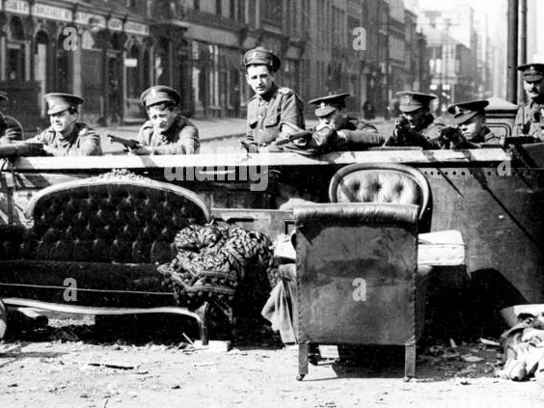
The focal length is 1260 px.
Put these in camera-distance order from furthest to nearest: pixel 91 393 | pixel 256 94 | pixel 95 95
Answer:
pixel 95 95, pixel 256 94, pixel 91 393

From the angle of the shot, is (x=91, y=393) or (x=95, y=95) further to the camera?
(x=95, y=95)

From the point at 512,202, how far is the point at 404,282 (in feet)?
6.29

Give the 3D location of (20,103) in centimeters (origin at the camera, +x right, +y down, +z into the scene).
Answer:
(-651, -260, 3229)

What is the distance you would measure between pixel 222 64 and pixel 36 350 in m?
48.2

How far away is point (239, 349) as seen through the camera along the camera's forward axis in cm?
856

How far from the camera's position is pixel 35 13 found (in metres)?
36.3

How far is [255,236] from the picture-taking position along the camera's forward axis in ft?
27.8

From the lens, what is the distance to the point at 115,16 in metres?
42.8

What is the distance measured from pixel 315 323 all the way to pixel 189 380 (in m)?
0.83

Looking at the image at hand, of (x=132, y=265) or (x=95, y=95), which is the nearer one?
(x=132, y=265)

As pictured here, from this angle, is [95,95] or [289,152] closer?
[289,152]

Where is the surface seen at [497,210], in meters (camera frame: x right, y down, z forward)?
(1.62, 0.05, 9.13)

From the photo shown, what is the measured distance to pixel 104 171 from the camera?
32.2 feet

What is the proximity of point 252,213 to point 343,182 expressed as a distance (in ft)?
2.47

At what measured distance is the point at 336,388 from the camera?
7.35 m

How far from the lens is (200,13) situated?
171ft

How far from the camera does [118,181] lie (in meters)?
8.98

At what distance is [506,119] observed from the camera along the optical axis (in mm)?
16675

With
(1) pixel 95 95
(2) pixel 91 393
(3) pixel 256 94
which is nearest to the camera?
(2) pixel 91 393

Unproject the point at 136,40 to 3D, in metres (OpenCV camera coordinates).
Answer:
(-4.92, -5.95, 45.39)

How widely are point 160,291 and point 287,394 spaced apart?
5.45 feet

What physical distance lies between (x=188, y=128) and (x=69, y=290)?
2203mm
